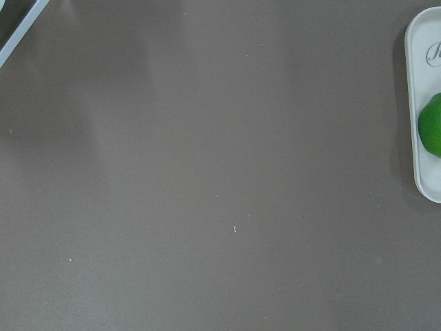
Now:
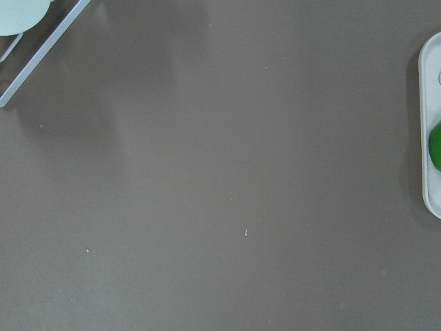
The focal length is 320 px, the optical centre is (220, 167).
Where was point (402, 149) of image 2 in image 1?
[391, 132]
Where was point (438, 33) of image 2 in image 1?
[424, 10]
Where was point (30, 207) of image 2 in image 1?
[6, 219]
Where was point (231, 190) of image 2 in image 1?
[217, 187]
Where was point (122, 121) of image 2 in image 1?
[97, 121]
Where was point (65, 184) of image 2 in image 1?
[40, 192]
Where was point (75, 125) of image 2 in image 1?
[46, 128]
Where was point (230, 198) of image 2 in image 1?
[217, 195]
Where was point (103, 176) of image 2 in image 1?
[80, 181]
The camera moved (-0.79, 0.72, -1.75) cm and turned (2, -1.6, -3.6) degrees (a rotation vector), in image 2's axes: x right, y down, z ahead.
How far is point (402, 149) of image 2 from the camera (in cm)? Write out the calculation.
Same point in image 1: (391, 132)
Lens distortion: small
Without the rotation = (391, 132) rotated by (-2, 1.6, 3.6) degrees = (404, 154)
Disparity in y = 154 - 149 = 5 px, too small to triangulate
Depth by eye ≈ 37.9 cm
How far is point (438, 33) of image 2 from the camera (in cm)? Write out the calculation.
Same point in image 1: (424, 10)
Lens distortion: small
Without the rotation = (424, 10) rotated by (-2, 1.6, 3.6) degrees = (443, 34)
Disparity in x = 443 - 438 = 5 px, too small to triangulate
Depth by eye ≈ 36.9 cm
